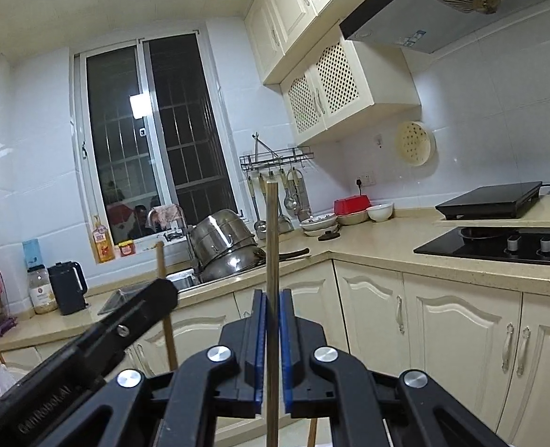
<question>Say the depth of the point at (x=466, y=130). Give it in metres. A rough figure will do.</question>
<answer>I'd say 1.0 meters.</answer>
<question>From the camera, how far is the point at (x=166, y=138) in metres? A rough figure will do.</question>
<answer>Estimated at 1.6 meters.</answer>
<question>From where the camera sits, does the point at (x=108, y=115) lie nearer than the paler chopstick located at (x=271, y=293)?</question>
<answer>no</answer>
<question>how far away is the point at (x=237, y=257) from the camera in this shot
Give it in metres. A rough figure will do.</question>
<answer>Approximately 1.3 meters.</answer>
<question>Tell me how far into the scene the point at (x=136, y=138) sits, measured from the camera. Give it in metres. A rough figure will do.</question>
<answer>It's 1.6 meters away.</answer>
